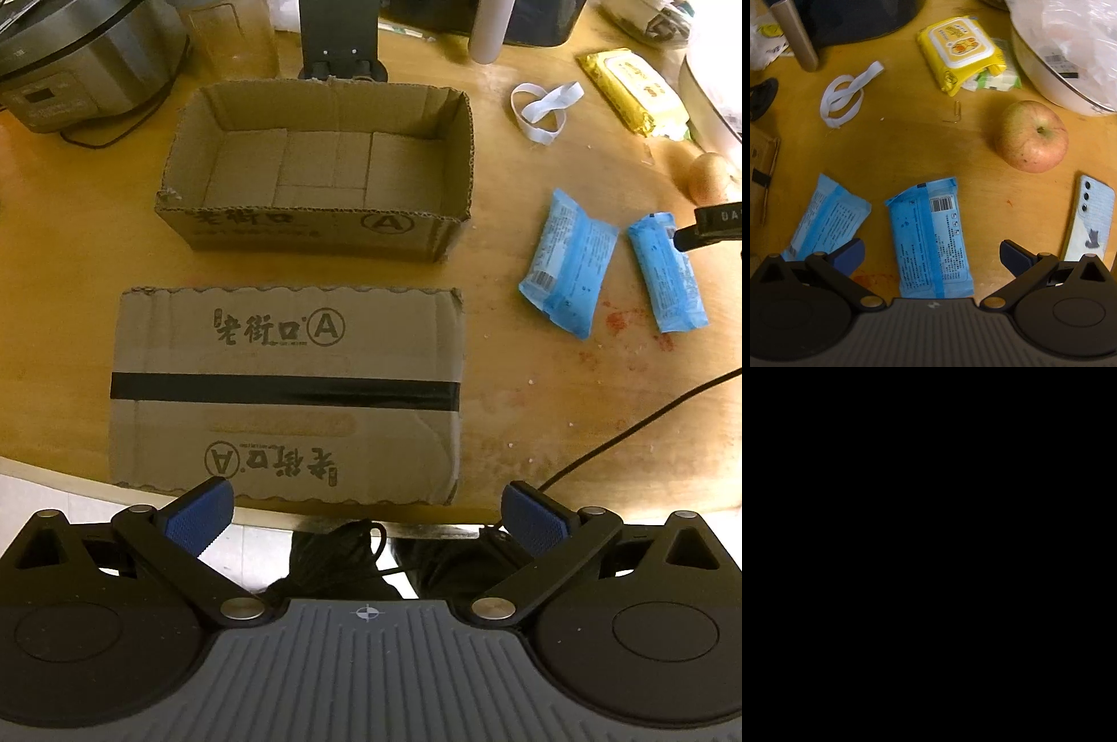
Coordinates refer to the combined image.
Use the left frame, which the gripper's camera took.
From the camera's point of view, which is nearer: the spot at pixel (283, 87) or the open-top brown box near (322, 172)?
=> spot at pixel (283, 87)
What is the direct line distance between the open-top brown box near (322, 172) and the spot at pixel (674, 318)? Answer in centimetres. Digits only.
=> 35.0
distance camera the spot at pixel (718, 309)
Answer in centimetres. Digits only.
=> 34.3
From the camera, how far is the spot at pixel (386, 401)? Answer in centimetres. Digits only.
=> 23.8
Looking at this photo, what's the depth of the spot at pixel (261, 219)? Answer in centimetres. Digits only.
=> 27.3
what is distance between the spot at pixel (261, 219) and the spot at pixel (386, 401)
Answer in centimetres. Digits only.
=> 15.2
